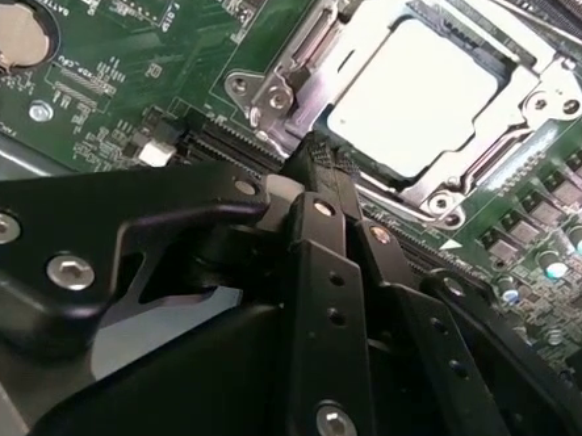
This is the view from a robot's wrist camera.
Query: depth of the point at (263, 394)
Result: 2.8 in
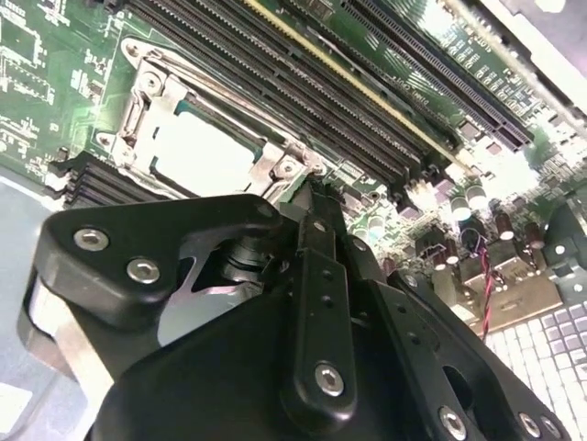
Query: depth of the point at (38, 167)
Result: 8.2 in
